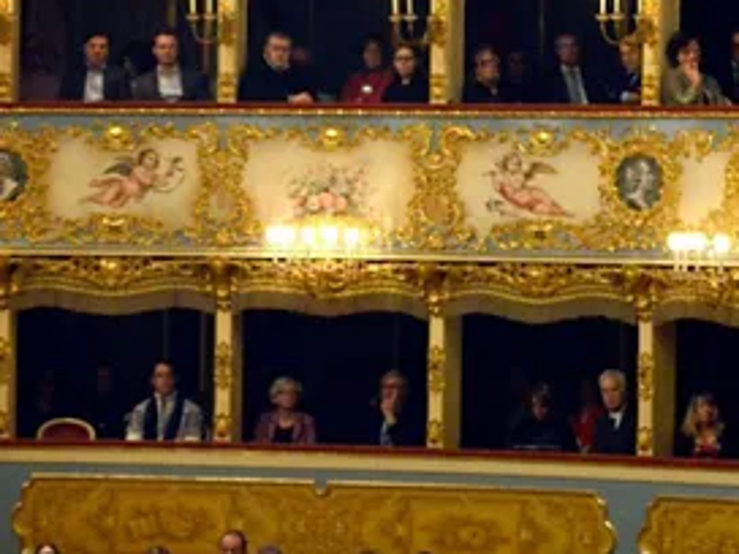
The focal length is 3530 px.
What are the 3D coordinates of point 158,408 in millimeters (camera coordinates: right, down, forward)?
(-1860, 1164, 31105)

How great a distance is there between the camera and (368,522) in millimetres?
30587

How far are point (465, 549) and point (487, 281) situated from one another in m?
2.34

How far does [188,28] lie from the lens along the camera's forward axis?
3284 centimetres

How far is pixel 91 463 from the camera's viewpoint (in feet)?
101

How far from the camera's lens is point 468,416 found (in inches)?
1267

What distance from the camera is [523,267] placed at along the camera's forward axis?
30519 millimetres

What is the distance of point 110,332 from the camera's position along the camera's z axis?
3290 centimetres

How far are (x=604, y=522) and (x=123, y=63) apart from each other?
6239 mm

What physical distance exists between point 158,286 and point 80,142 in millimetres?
1447

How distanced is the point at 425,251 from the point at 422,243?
0.08 meters

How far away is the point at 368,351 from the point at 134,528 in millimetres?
3230

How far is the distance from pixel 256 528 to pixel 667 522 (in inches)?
142

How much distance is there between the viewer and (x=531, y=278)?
30.5 meters

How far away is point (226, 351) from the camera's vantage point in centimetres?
3106

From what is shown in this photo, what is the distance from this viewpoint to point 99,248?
102ft

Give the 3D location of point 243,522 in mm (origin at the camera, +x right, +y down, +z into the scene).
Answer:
(-1100, 2142, 30671)

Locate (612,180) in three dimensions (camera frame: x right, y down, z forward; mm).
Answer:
(2066, -819, 30126)
